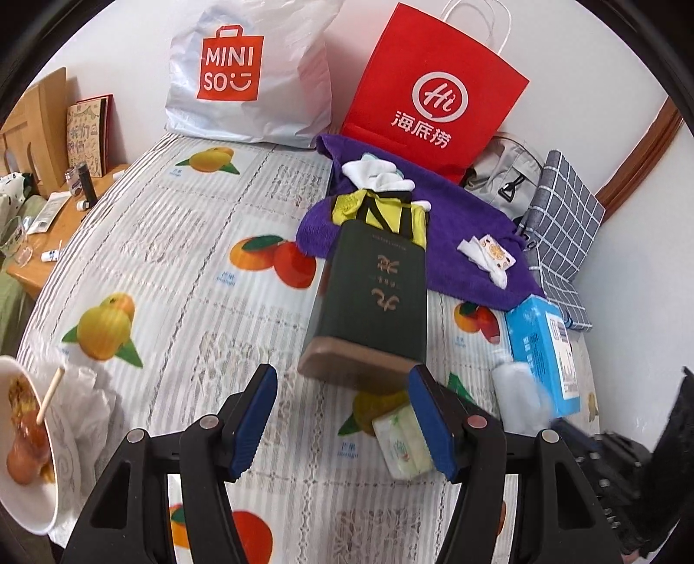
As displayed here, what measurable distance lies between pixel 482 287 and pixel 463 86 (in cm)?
29.2

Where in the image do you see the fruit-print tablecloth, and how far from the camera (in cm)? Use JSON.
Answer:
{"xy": [183, 242], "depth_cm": 21.6}

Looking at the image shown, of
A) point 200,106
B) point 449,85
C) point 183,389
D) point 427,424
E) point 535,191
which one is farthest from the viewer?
point 535,191

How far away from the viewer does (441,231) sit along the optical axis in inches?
13.88

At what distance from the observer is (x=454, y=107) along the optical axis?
0.955ft

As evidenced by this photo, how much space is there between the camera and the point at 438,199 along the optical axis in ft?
1.29

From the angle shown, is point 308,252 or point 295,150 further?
point 295,150

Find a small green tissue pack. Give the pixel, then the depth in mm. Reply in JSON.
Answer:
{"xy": [402, 442], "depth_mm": 170}

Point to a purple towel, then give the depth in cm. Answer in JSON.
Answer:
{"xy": [454, 235], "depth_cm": 36.3}

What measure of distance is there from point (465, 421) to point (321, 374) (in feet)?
0.41

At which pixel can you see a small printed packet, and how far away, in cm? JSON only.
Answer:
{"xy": [489, 254], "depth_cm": 36.2}

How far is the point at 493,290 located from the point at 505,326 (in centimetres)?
6.9

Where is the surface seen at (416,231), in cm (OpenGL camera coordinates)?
(7.7, 7.4, -26.5)

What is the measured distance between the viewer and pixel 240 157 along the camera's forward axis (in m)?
0.29

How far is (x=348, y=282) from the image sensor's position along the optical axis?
0.18m

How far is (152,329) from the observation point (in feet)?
0.56

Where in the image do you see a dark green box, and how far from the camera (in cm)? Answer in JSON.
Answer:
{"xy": [372, 300], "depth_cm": 17.7}

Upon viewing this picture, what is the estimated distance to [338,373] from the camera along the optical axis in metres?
0.18

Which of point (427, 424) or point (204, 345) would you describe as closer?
point (427, 424)

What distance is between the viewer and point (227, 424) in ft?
0.24

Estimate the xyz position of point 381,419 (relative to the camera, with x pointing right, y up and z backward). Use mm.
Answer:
(29, -89, -187)

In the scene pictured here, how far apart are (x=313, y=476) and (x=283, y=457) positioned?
26mm
